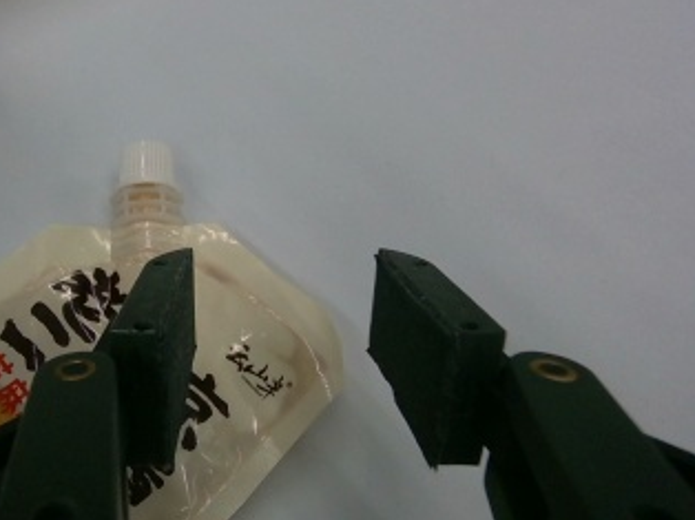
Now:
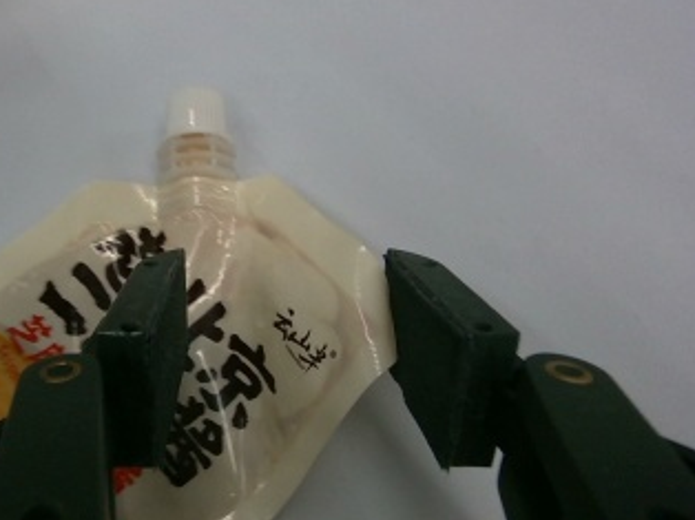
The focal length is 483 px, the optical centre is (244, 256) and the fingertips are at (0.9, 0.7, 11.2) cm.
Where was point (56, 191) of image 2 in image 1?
[13, 234]
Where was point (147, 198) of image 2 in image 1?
[102, 240]
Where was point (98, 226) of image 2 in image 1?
[55, 267]
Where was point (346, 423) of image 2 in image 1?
[296, 447]
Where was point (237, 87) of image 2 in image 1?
[184, 139]
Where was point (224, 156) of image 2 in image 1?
[173, 203]
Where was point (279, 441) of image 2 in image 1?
[231, 461]
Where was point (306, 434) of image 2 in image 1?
[259, 454]
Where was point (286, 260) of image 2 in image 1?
[237, 299]
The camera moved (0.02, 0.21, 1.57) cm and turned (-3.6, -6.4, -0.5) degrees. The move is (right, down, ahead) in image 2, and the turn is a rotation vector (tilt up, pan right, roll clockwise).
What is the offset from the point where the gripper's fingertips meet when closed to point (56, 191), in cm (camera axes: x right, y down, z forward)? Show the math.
Same point in image 1: (13, 234)
Lens distortion: small
Corrected for the turn = (13, 234) rotated by (3.6, 6.4, 0.5) degrees = (76, 203)
Parallax in x = 76 - 56 = 20 px
Pixels from centre = 76 - 244 = -168 px
Depth = (focal length × move right - pixels from centre × move ahead) / parallax = (483 × 0.02 - (-168) × 1.57) / 20 = (9.66 - (-263.76)) / 20 = 273.42 / 20 = 13.7 cm
Right of the camera = (x - centre x) × depth / focal length = (56 - 244) × 13.7 / 483 = -5.3 cm
Down from the camera = (y - centre y) × depth / focal length = (191 - 256) × 13.7 / 483 = -1.8 cm
Offset = (right, down, depth) - fingertips = (-5.3, -1.8, 13.7) - (0.9, 0.7, 11.2) = (-6.2, -2.5, 2.5) cm
Is that point where the fingertips would close? no
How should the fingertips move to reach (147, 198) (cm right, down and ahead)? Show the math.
Same point in image 1: (102, 240)
Lens distortion: small, but the point shifts too little to triangulate reliably
Depth ≈ 13.0 cm
Right of the camera = (x - centre x) × depth / focal length = (147 - 244) × 13.0 / 483 = -2.6 cm
Down from the camera = (y - centre y) × depth / focal length = (198 - 256) × 13.0 / 483 = -1.6 cm
Offset = (right, down, depth) - fingertips = (-2.6, -1.6, 13.0) - (0.9, 0.7, 11.2) = (-3.5, -2.3, 1.8) cm
Is that point where the fingertips would close? no
